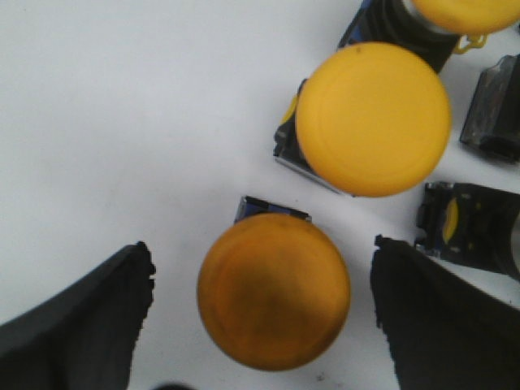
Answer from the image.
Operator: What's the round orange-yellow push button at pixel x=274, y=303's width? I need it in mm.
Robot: About 38 mm.
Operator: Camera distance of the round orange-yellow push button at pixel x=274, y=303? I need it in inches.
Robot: About 3.8 in.
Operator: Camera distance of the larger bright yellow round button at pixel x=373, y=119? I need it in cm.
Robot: About 9.9 cm.
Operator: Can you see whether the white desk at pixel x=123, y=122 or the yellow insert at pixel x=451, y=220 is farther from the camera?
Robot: The white desk.
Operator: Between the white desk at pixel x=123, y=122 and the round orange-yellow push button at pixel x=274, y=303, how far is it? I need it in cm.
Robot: About 11.2 cm.
